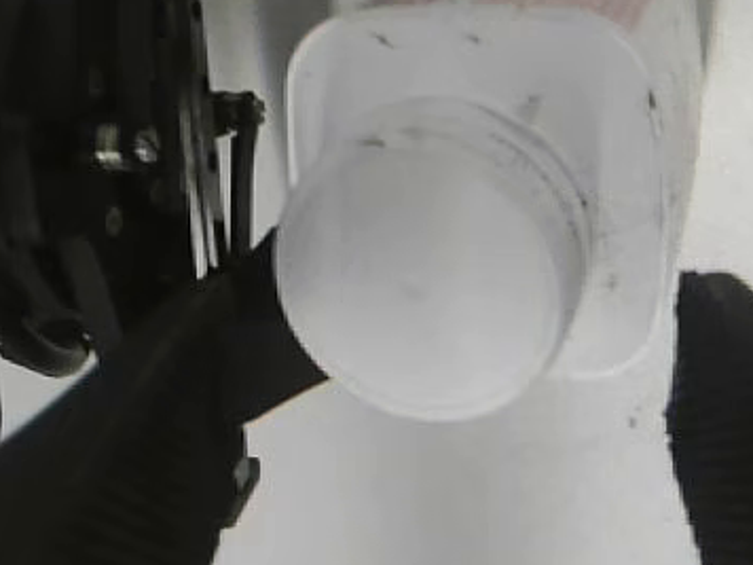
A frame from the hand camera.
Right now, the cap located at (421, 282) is 0.9 centimeters from the gripper tips.
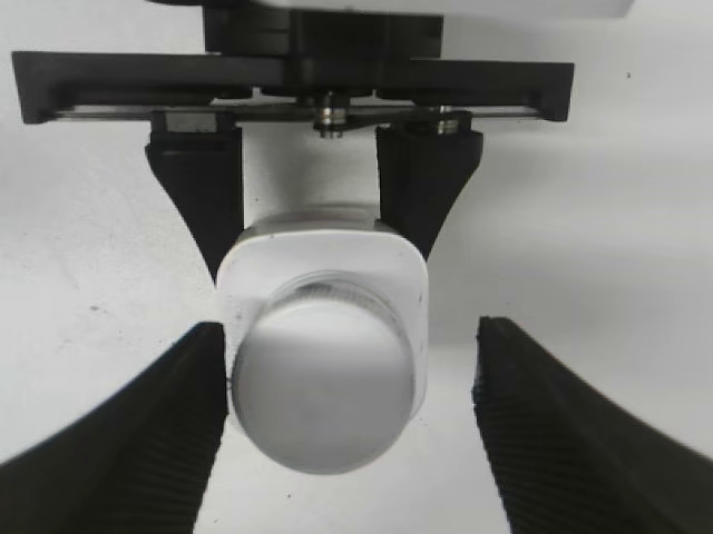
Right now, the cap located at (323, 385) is 1.1 centimeters from the gripper tips.
